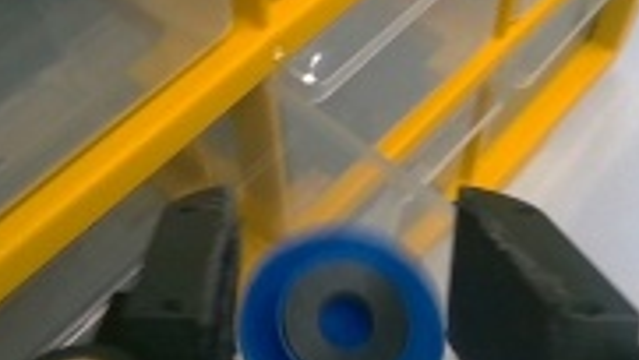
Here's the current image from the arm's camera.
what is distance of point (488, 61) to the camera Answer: I'd say 30.0 cm.
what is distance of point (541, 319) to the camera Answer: I'd say 7.5 cm.
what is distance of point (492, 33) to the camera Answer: I'd say 30.1 cm.
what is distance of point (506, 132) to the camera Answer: I'd say 39.7 cm.
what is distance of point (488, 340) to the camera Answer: I'd say 8.8 cm.
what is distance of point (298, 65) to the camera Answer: I'd say 18.9 cm.
